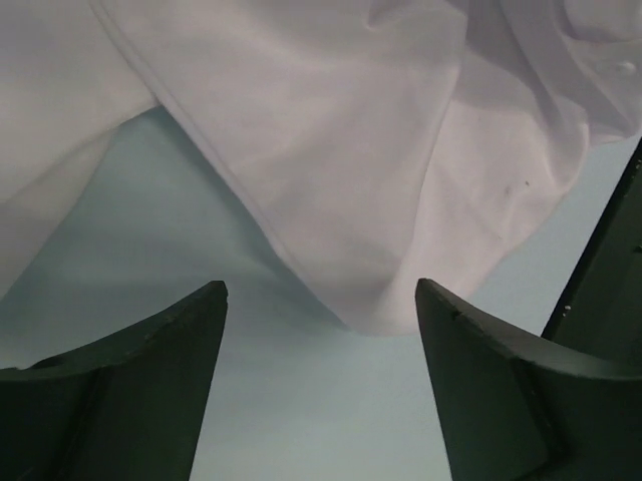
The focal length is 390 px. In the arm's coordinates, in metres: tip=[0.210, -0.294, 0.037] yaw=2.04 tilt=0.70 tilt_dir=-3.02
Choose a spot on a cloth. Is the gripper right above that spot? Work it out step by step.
Cloth: pixel (397, 139)
Spot straight below the gripper: (303, 269)
Error right in the picture ≈ 0.043 m
Error up in the picture ≈ 0.057 m
Picture right, in the arm's axes = (cos(yaw), sin(yaw)) = (cos(2.04), sin(2.04)) = (-0.452, 0.892)
Picture up, in the arm's axes = (-sin(yaw), cos(yaw)) = (-0.892, -0.452)
Move = error right × picture right + error up × picture up = 0.043 × (-0.452, 0.892) + 0.057 × (-0.892, -0.452) = (-0.070, 0.013) m
New position = tip + move = (0.210, -0.294) + (-0.070, 0.013) = (0.140, -0.281) m
Length of the move = √((-0.070)² + 0.013²) = 0.071 m
Lined up (within 0.02 m)? 0.071 ≥ 0.02, so no
